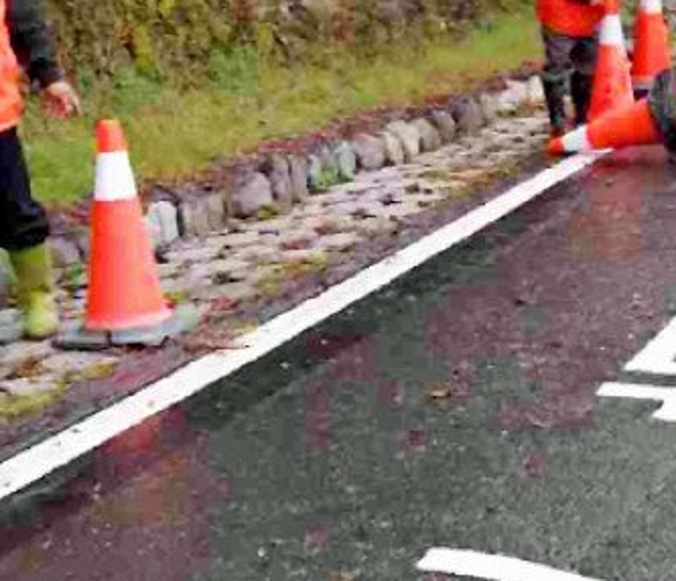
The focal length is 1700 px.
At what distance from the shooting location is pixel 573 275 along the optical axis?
6.88 metres

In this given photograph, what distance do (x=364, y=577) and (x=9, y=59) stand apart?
2.74 meters

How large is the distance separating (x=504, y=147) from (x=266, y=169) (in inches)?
72.4

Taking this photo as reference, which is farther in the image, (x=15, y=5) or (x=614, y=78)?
(x=614, y=78)

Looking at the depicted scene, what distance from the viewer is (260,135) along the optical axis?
30.1 feet

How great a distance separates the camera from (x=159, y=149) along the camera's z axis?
859 centimetres

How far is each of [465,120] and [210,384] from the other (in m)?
4.87

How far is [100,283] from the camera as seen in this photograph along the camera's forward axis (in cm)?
629

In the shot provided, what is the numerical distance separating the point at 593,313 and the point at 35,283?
2054mm

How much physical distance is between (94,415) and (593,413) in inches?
61.4

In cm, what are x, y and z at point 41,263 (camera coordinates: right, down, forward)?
(-108, -11, 638)

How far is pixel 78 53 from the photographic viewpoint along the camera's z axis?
933cm

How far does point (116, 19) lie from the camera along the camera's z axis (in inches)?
381

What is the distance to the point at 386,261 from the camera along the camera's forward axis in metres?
7.20

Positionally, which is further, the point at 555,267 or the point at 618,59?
the point at 618,59

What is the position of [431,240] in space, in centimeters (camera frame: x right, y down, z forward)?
(41, -22, 754)

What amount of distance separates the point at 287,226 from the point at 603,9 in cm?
271

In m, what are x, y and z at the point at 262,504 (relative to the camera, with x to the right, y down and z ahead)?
(-0.20, 0.58, 4.73)

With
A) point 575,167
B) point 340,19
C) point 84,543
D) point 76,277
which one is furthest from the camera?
point 340,19

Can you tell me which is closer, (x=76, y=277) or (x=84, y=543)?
(x=84, y=543)

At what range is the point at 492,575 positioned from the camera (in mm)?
4161

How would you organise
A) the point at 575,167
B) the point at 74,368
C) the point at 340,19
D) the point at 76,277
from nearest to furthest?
the point at 74,368 → the point at 76,277 → the point at 575,167 → the point at 340,19

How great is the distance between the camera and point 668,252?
7.12m
